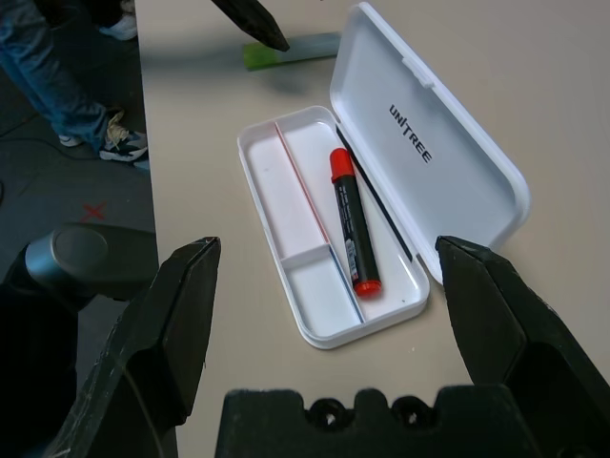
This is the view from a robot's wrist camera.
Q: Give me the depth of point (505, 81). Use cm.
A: 33.6 cm
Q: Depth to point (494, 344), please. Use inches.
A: 3.4 in
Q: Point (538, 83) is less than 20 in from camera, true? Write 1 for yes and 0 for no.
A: 1
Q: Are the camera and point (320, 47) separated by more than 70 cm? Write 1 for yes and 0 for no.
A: 0
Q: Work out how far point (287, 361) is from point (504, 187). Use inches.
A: 6.1 in
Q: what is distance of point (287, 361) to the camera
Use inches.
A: 9.0 in
